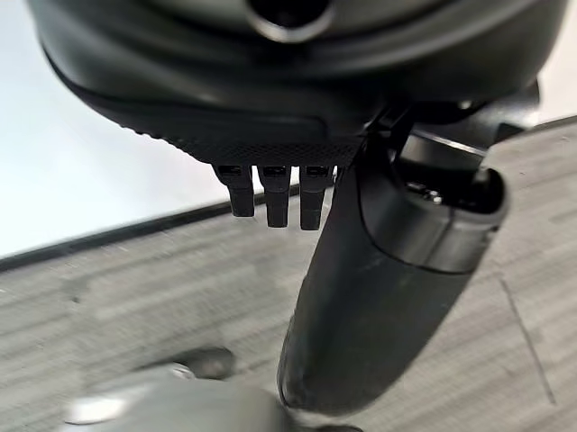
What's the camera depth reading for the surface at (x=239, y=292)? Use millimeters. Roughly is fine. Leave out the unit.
556

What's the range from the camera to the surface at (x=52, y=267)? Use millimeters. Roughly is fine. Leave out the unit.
523

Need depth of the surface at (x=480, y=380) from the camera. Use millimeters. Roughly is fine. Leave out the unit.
571

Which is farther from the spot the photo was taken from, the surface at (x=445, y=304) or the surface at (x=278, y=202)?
surface at (x=278, y=202)

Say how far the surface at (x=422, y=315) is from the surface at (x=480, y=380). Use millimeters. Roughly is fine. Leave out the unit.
682

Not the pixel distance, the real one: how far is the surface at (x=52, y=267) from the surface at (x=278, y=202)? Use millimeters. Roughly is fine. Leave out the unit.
604

